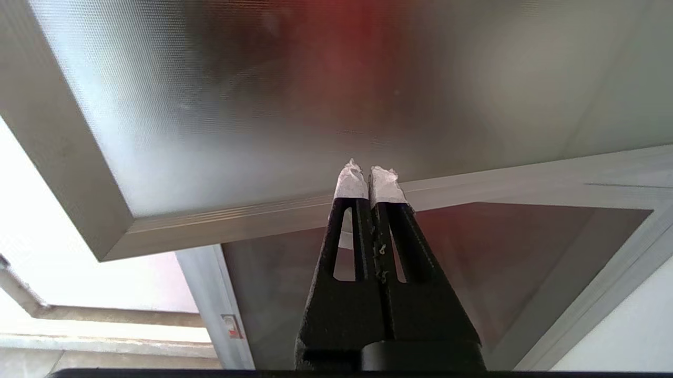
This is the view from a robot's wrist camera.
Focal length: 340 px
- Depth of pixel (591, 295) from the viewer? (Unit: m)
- The depth is 0.519 m.
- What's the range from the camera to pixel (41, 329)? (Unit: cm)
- Pixel (41, 329) sits about 104.6 cm away.
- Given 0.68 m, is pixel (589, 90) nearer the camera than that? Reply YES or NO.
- YES
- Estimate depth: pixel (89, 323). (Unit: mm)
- 1008 mm from the camera.
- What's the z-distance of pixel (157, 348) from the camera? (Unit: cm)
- It's about 109.1 cm away.
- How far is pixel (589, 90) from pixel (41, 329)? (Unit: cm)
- Roughly 148.3 cm.
